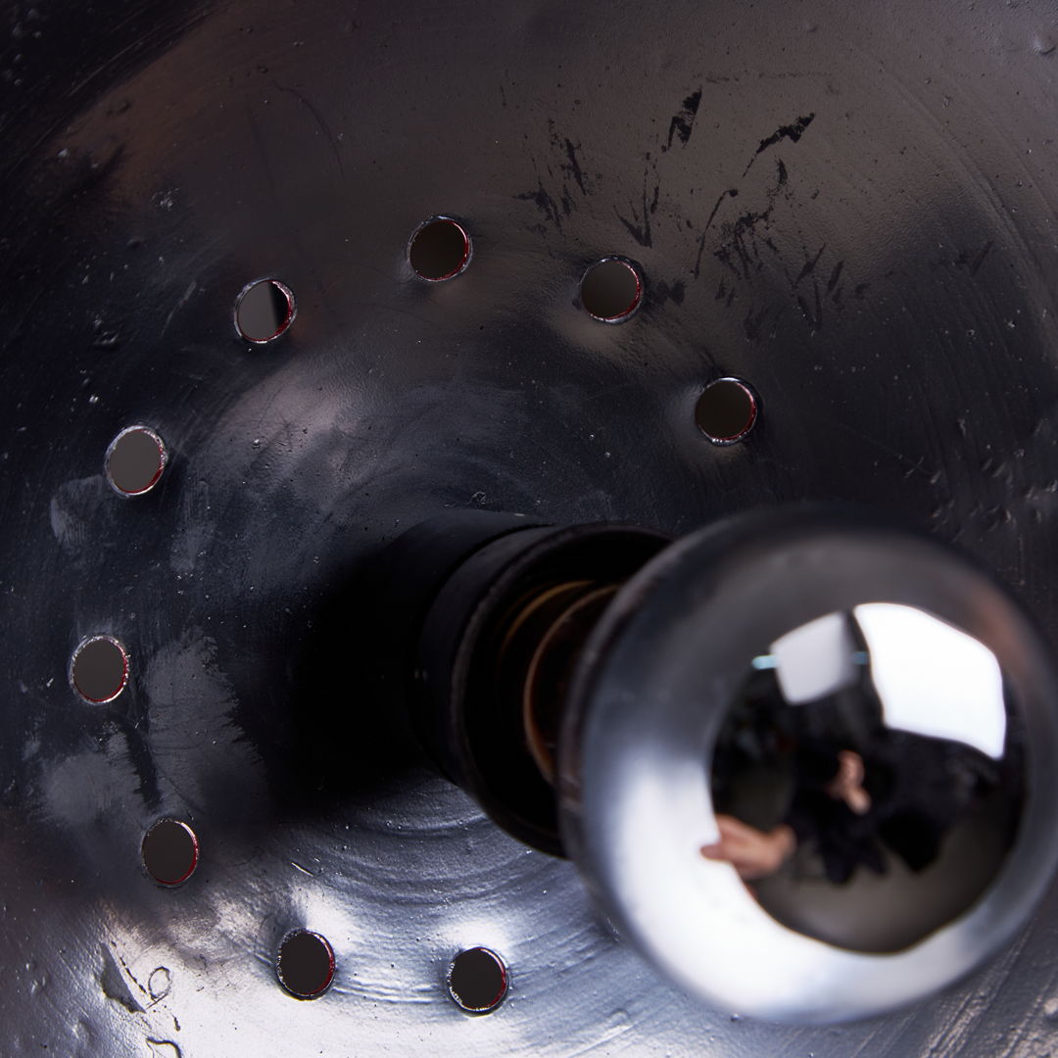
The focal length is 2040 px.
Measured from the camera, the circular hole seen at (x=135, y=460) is 31.3 centimetres away.
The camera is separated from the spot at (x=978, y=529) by 34.4 centimetres.
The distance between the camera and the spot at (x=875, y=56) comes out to 32.7 centimetres.
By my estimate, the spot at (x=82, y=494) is 30.5 centimetres from the camera.
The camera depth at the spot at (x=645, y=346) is 34.1 centimetres.
